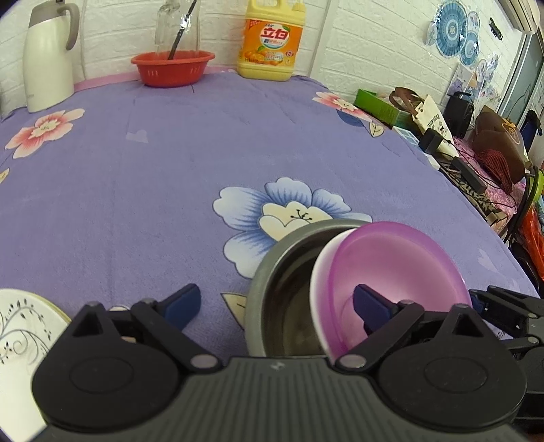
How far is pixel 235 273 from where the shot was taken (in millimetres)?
168

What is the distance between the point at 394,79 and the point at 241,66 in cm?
65.2

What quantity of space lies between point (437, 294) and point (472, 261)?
152mm

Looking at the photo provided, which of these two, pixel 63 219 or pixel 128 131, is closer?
pixel 63 219

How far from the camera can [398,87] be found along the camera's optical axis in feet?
2.316

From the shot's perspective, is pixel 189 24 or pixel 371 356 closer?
pixel 371 356

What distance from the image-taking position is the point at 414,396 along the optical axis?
42mm

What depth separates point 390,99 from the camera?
72.7 cm

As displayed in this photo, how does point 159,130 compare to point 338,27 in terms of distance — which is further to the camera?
point 338,27

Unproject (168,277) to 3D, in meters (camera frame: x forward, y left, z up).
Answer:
(0.154, 0.074, -0.034)

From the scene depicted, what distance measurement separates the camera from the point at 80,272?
0.445 feet

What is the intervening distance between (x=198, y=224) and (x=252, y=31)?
0.508m

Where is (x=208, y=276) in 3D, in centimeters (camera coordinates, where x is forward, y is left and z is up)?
(16.2, 4.8, -3.3)

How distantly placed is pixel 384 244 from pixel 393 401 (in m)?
0.117

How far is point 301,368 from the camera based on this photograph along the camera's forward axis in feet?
0.189

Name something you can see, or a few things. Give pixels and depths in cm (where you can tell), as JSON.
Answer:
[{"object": "white patterned plate", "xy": [20, 333]}, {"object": "purple bowl", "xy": [390, 265], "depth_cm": 15.3}, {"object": "grey metal bowl", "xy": [272, 268], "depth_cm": 13.1}, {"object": "white bowl", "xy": [318, 272]}]

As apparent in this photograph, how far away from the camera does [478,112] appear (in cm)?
114.2

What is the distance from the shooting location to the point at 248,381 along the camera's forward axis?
5.2 cm
